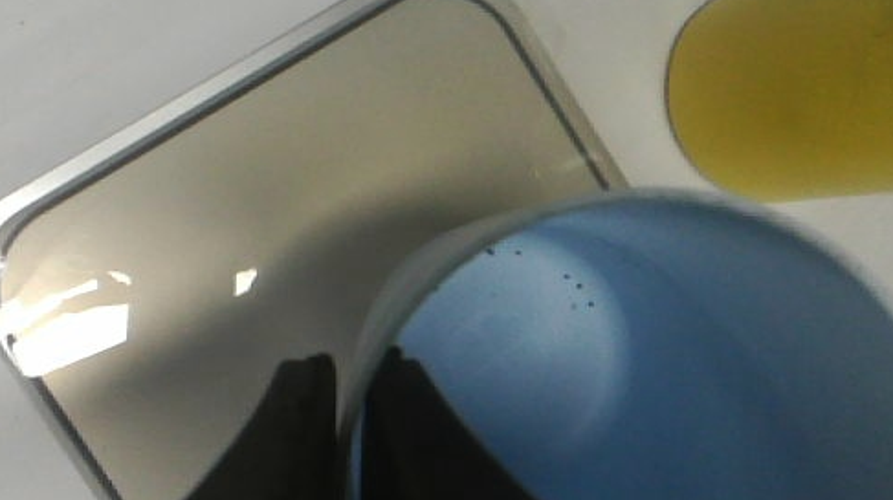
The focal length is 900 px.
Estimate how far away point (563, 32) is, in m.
0.254
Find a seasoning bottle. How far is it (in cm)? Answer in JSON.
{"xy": [824, 72], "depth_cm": 19.5}
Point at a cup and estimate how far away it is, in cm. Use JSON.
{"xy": [677, 422], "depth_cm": 17.1}
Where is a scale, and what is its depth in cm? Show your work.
Position in the image: (294, 200)
Edge pixels: (29, 397), (538, 44)
Apparent size = sqrt((538 - 29)^2 + (397 - 44)^2) = 619 px
True size: about 14.0 cm
Distance from the camera = focal length * true size / apparent size = 900 * 14.0 / 619 = 20.4 cm
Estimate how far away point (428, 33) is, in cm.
21.0
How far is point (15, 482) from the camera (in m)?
0.224
